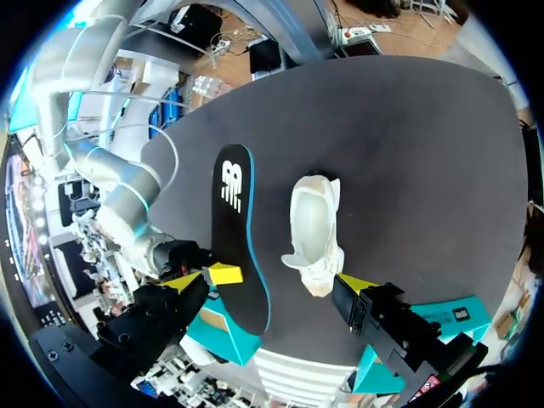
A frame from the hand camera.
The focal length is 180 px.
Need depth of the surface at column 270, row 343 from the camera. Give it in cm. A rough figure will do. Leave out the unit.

57

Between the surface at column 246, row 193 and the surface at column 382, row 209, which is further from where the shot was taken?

surface at column 382, row 209

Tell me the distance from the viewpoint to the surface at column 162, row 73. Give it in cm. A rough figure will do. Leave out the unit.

119

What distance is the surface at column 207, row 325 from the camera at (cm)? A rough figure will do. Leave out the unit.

72

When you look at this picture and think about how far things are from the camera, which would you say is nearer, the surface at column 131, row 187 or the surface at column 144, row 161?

surface at column 131, row 187

